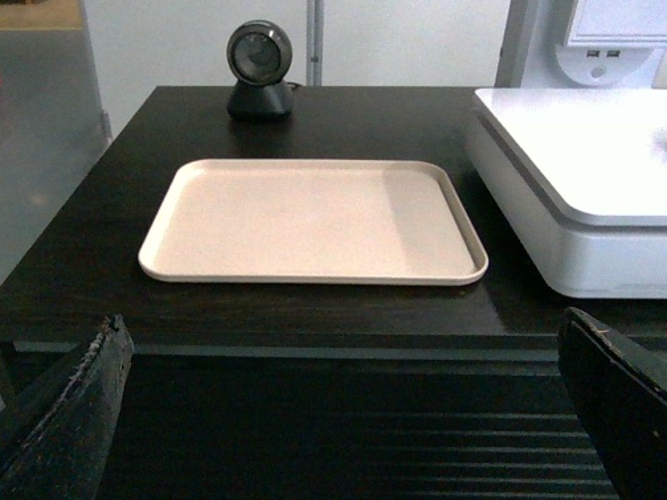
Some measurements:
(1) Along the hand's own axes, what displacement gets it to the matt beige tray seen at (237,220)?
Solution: Left by 2.5in, down by 8.1in and forward by 14.9in.
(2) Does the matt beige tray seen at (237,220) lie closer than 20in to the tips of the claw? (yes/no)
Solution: Yes.
